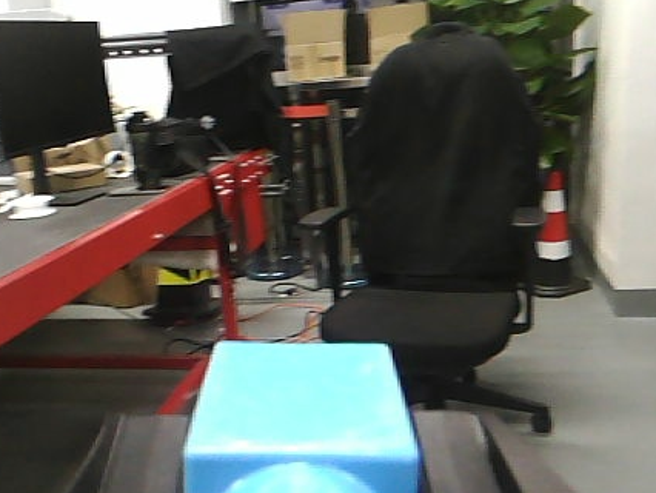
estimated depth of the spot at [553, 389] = 2.4m
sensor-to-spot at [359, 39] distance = 3.4m
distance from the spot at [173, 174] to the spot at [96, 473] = 2.2m
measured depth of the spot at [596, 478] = 1.9m
